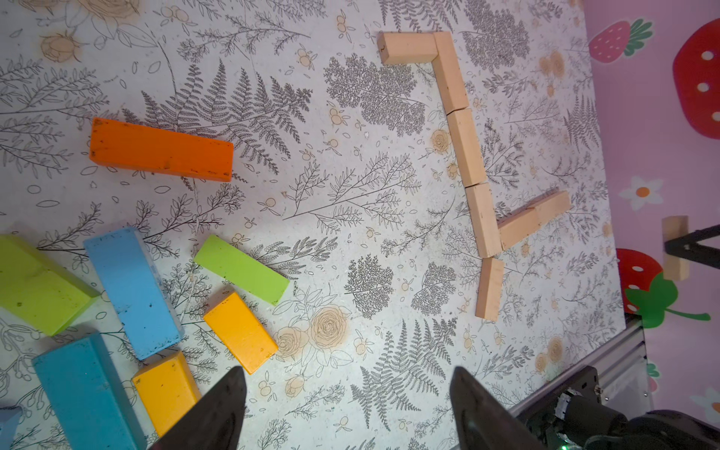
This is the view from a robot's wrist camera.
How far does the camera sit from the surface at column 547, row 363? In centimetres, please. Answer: Looking through the camera, the surface at column 547, row 363 is about 38.4 centimetres away.
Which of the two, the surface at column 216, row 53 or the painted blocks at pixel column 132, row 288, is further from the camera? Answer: Comparing the surface at column 216, row 53 with the painted blocks at pixel column 132, row 288, the object at greater depth is the surface at column 216, row 53.
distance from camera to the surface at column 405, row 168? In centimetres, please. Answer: In this image, the depth of the surface at column 405, row 168 is roughly 29.2 centimetres.
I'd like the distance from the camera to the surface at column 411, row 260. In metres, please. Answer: Looking through the camera, the surface at column 411, row 260 is about 0.290 metres away.
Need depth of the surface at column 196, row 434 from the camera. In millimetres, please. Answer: The z-distance from the camera to the surface at column 196, row 434 is 64 millimetres.
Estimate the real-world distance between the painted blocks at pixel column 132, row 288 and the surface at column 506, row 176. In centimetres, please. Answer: Measured in 3D, the distance from the painted blocks at pixel column 132, row 288 to the surface at column 506, row 176 is 43.7 centimetres.
